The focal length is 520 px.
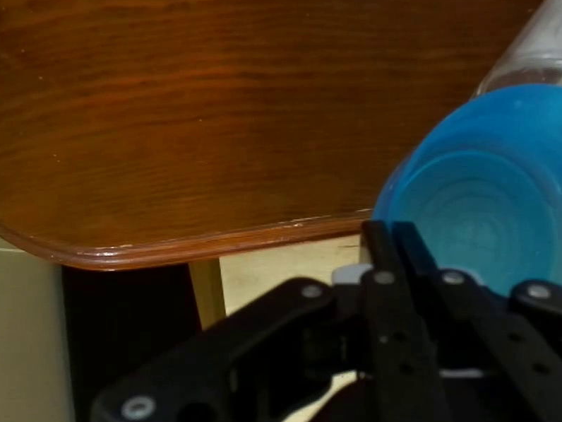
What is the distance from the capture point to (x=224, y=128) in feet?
1.119

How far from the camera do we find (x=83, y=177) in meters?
0.350

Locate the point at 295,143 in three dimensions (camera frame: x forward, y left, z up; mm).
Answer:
(335, -9, 44)

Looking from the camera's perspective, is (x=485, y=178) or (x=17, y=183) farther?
(x=17, y=183)

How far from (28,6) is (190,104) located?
0.462 ft

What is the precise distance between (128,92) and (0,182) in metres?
0.107

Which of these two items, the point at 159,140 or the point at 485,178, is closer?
the point at 485,178

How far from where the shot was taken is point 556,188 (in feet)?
0.666

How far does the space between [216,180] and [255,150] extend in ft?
0.107

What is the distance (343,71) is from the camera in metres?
0.336

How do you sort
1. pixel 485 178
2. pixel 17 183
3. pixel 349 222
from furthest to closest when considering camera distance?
pixel 17 183 → pixel 349 222 → pixel 485 178

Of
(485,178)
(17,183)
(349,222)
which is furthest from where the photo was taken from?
(17,183)

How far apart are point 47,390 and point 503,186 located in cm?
88.3

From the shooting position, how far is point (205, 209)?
1.108 feet

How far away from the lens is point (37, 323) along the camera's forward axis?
34.66 inches

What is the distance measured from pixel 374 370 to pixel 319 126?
259mm

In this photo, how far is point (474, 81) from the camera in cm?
32.9

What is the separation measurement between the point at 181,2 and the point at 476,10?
7.73 inches

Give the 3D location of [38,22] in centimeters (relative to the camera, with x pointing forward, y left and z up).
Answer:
(36.5, 17.0, 13.2)

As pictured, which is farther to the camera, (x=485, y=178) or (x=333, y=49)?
(x=333, y=49)

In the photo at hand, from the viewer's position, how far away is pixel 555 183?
0.665 feet

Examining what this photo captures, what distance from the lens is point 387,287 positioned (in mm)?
124

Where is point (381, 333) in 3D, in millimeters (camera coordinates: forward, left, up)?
(98, -19, -23)
